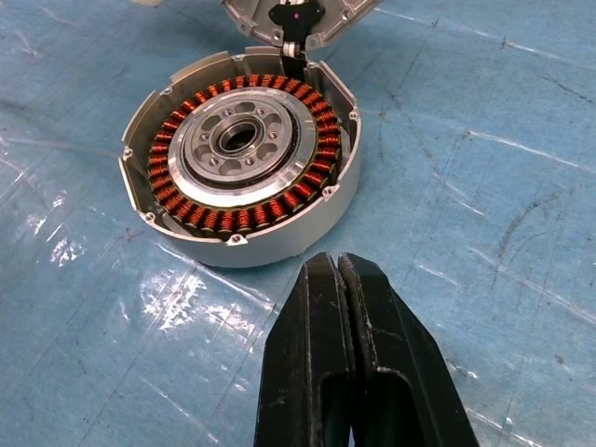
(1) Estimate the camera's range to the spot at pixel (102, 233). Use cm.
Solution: 17.0
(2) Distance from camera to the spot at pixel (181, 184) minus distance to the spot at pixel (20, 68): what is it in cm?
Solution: -10.1
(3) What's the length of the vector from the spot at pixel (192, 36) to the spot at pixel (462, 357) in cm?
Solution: 22.3
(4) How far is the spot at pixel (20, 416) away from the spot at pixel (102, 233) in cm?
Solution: 7.7
